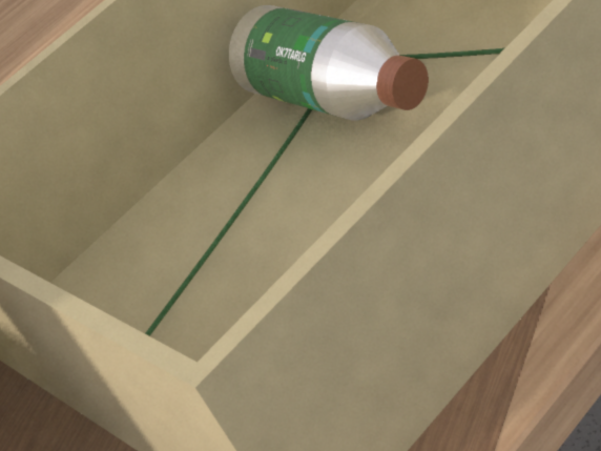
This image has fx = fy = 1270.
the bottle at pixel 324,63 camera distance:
0.739 m
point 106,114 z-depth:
0.772 m
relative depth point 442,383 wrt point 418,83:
-0.150 m
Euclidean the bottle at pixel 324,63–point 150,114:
0.123 m
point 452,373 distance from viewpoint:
0.585 m
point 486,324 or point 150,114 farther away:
Point 150,114
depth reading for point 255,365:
0.498 m
